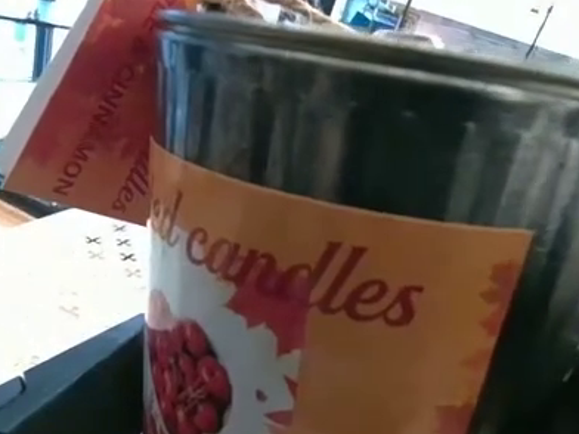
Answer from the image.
1. How far are the gripper fingertips from the candle tin @ (377, 263) (cm)?
6.1
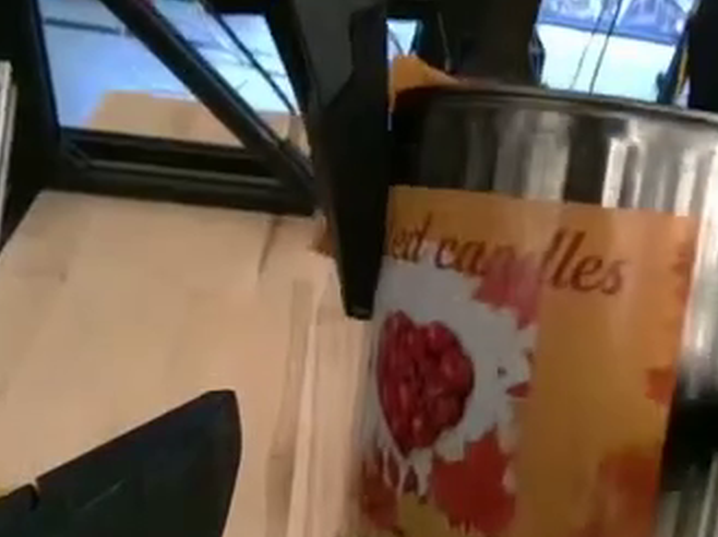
2. How far are the gripper fingertips from the silvery tin holder @ (559, 359) (cm)?
1.4
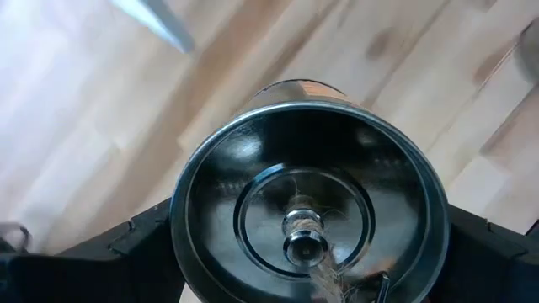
3. How far are the gripper fingertips from the squat silvery cup-like holder @ (307, 202) (cm)?
3.4
